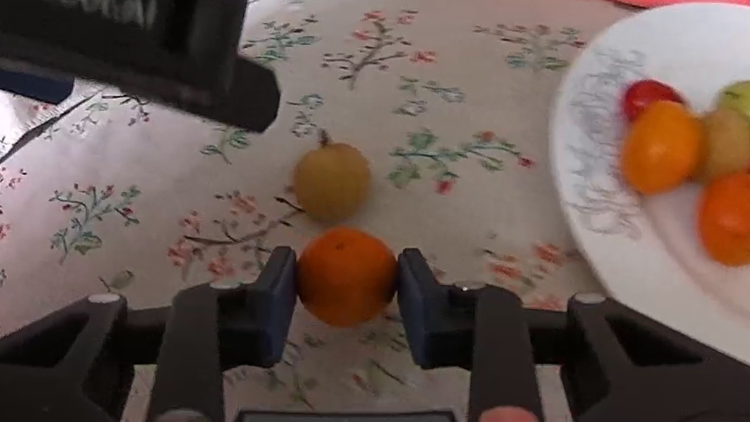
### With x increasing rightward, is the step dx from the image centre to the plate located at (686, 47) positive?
Yes

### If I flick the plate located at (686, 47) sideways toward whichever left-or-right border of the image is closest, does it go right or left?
Right

